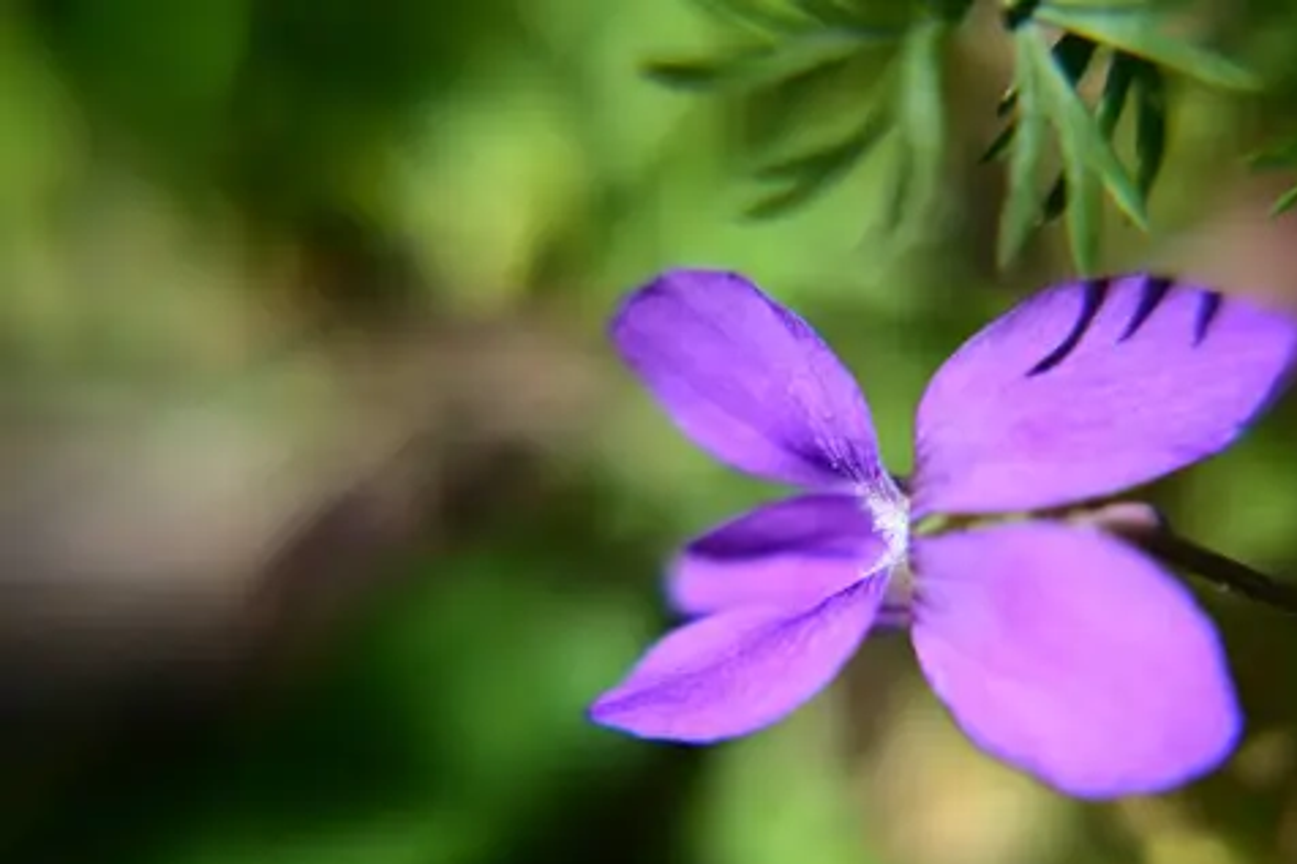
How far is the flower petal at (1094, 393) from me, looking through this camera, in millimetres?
106 millimetres

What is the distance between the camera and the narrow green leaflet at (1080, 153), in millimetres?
118 millimetres

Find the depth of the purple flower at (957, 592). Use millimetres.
109 millimetres

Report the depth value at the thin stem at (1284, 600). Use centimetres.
11.4 centimetres

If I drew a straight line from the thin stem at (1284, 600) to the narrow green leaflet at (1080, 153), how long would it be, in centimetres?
1.7 centimetres

